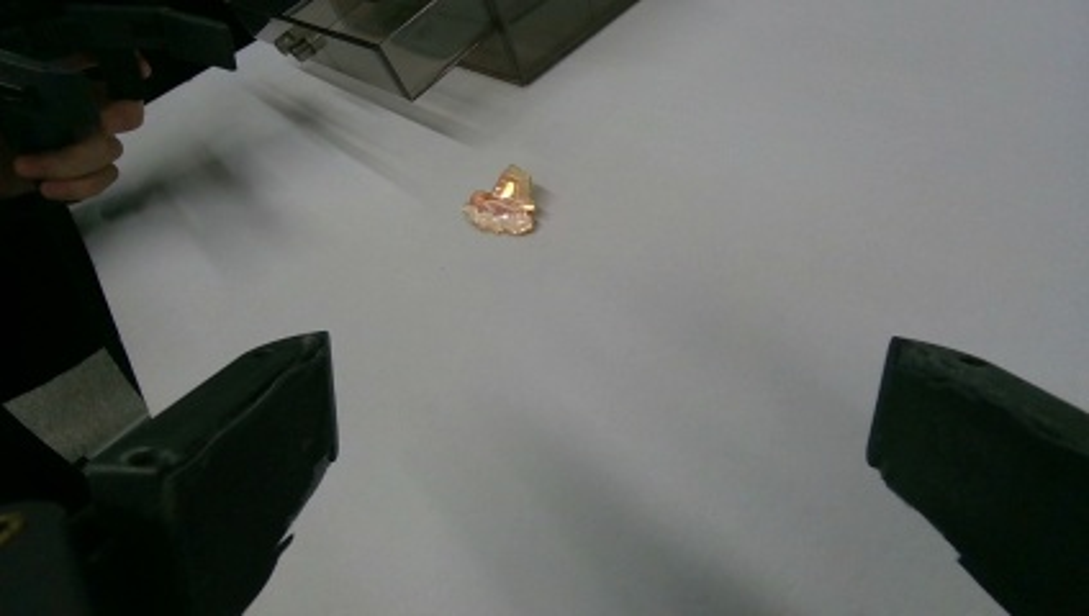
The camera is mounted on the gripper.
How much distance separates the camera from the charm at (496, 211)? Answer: 24.4 centimetres
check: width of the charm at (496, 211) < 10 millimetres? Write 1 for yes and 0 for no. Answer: 0
